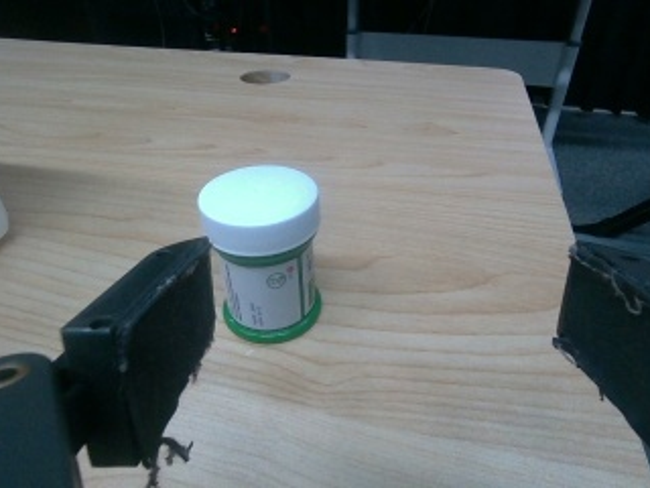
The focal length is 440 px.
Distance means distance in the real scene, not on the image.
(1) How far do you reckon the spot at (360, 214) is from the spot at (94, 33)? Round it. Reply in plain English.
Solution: The vector from the spot at (360, 214) to the spot at (94, 33) has a length of 1.91 m.
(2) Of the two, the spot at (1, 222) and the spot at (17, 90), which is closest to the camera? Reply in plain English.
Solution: Looking at the spot at (1, 222) and the spot at (17, 90), the camera sits closer to the spot at (1, 222).
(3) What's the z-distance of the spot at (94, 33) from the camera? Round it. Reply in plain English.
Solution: Seen from the camera, the spot at (94, 33) lies at a depth of 1.71 m.
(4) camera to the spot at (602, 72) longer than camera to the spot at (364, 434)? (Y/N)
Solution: Y
